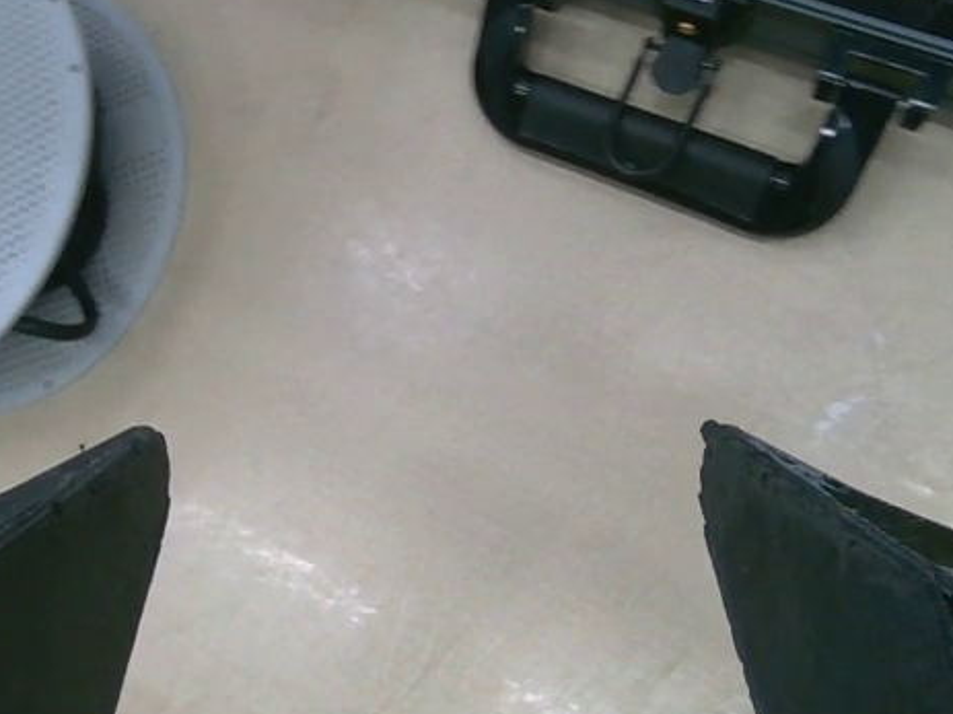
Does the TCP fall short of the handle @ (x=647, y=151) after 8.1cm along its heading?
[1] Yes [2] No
1
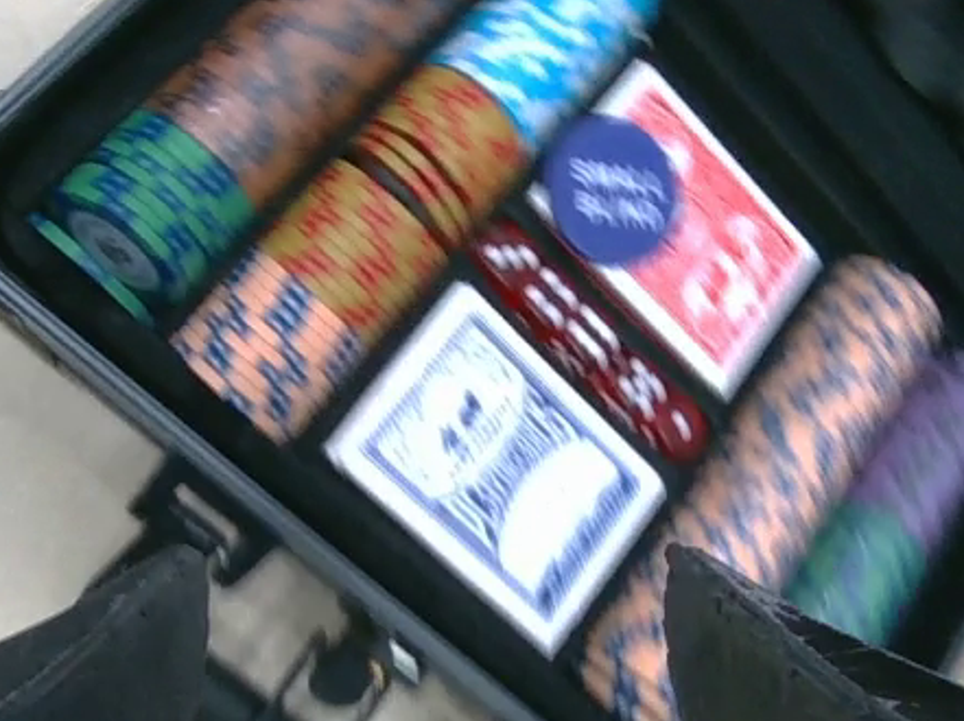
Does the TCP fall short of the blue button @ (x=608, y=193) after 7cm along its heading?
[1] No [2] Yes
2
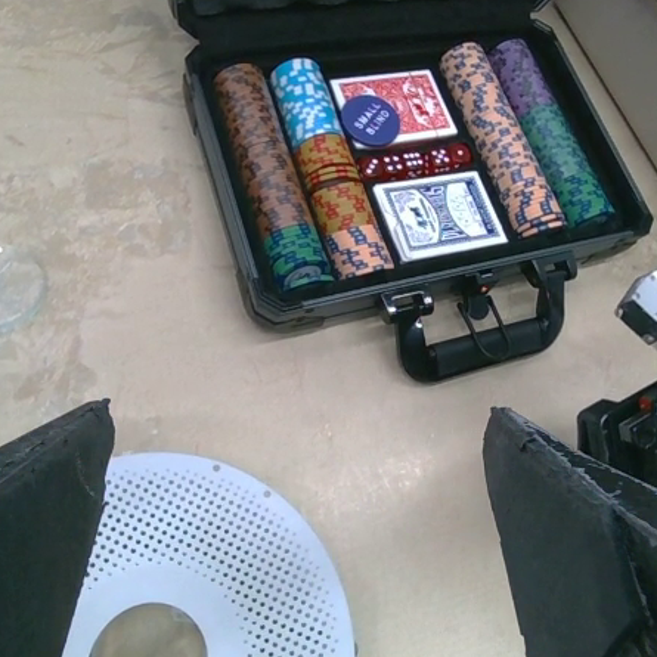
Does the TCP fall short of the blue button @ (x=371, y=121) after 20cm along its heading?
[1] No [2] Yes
2
